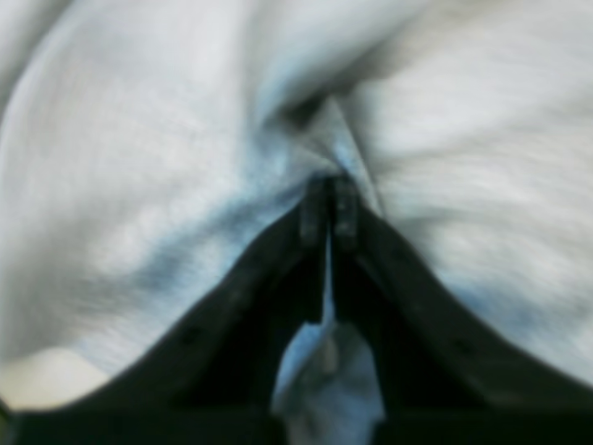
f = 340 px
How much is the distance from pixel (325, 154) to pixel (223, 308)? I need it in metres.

0.065 metres

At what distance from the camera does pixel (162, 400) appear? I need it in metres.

0.053 metres

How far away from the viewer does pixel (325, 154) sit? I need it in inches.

4.5 inches

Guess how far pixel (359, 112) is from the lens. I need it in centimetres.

11.2 centimetres

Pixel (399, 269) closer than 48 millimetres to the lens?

no

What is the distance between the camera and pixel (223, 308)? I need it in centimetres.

7.1 centimetres

